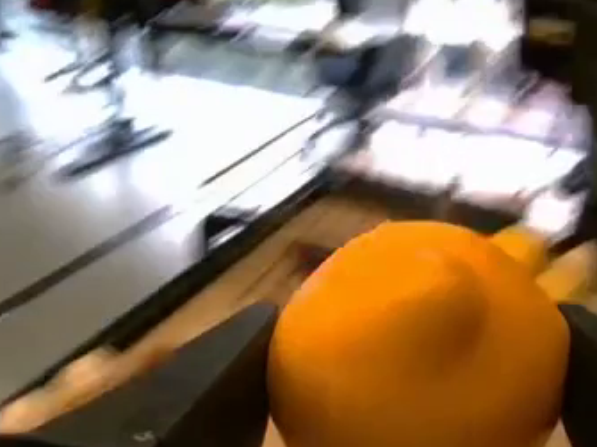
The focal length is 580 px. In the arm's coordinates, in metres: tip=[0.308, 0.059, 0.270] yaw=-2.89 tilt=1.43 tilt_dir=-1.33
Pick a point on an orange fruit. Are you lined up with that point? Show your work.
Orange fruit: pixel (419, 344)
Going straight down, the gripper lands at: (416, 332)
Offset right in the image ≈ -0.004 m
Offset up in the image ≈ -0.023 m
Image right, in the arm's axes = (cos(yaw), sin(yaw)) = (cos(-2.89), sin(-2.89)) = (-0.969, -0.249)
Image up, in the arm's axes = (-sin(yaw), cos(yaw)) = (0.249, -0.969)
Move = offset right × image right + offset up × image up = -0.004 × (-0.969, -0.249) + (-0.023) × (0.249, -0.969) = (-0.002, 0.023) m
Goal = tip + move = (0.308, 0.059) + (-0.002, 0.023) = (0.306, 0.082) m
Distance to move = √((-0.002)² + 0.023²) = 0.023 m
Lined up (within 0.02 m)? 0.023 ≥ 0.02, so no
